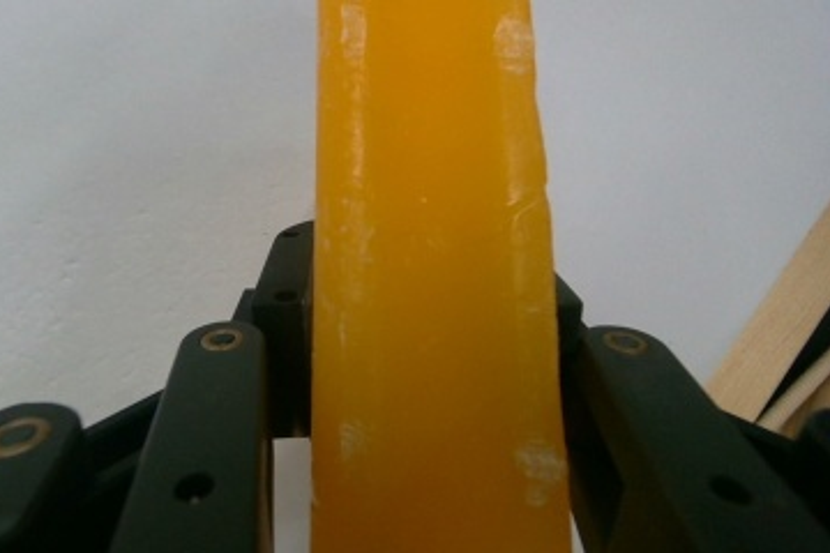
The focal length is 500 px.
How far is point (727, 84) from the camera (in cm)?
17.6
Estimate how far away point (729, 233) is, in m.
0.165
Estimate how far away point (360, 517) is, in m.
0.066
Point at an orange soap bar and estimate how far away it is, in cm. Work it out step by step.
Location: (439, 450)
Edge pixels: (314, 276), (552, 276)
Span in pixels = 552 − 314 = 238 px
Actual span ≈ 3.5 cm
Distance = focal length × actual span ÷ span in pixels = 500 × 3.5 ÷ 238 = 7.4 cm
